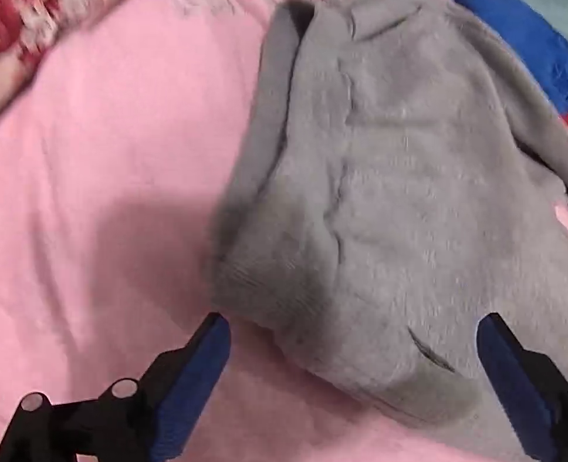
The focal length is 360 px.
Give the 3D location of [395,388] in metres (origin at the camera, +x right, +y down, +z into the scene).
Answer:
(0.048, 0.072, 0.146)

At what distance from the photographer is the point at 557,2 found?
0.36 metres

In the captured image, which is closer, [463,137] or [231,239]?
[231,239]

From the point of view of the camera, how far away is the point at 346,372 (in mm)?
144

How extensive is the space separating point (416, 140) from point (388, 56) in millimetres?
71

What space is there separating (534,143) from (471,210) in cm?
13.4

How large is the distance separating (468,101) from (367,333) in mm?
200

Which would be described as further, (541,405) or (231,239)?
(231,239)

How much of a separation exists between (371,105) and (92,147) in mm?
167

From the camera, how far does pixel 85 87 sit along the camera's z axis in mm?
183

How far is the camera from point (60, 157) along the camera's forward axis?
0.16 meters

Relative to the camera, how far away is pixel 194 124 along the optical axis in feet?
0.65

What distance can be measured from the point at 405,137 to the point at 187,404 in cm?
19.7

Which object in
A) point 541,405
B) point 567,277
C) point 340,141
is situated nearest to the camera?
point 541,405

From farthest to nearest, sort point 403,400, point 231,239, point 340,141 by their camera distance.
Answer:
point 340,141
point 231,239
point 403,400

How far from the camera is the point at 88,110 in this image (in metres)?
0.18

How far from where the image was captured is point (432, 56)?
23.8 centimetres

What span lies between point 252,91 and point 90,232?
133mm

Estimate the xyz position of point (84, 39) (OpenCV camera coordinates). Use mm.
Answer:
(-142, -125, 193)

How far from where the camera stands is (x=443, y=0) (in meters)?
0.27

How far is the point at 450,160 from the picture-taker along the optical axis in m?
0.22

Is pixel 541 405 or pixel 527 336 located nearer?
pixel 541 405

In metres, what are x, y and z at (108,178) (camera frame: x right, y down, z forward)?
(-0.091, -0.026, 0.169)
